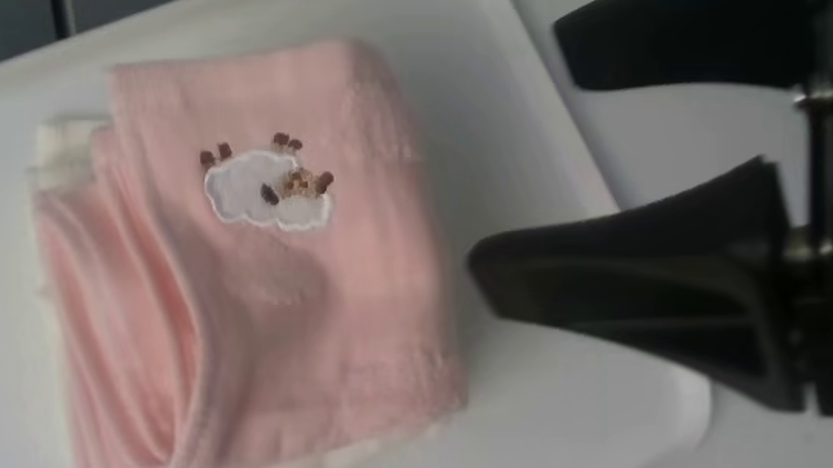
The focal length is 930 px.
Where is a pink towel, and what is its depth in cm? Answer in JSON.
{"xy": [251, 297], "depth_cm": 29.9}
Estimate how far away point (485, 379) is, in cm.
40.1
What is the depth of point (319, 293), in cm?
31.0
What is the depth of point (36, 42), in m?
0.388
